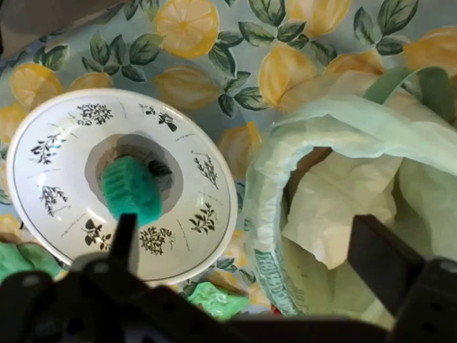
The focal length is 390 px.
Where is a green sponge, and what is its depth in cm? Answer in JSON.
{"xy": [129, 186], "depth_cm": 52.2}
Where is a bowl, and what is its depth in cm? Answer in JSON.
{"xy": [96, 126], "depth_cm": 56.0}
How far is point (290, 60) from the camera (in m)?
0.478
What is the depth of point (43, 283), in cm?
10.6
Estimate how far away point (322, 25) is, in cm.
44.9
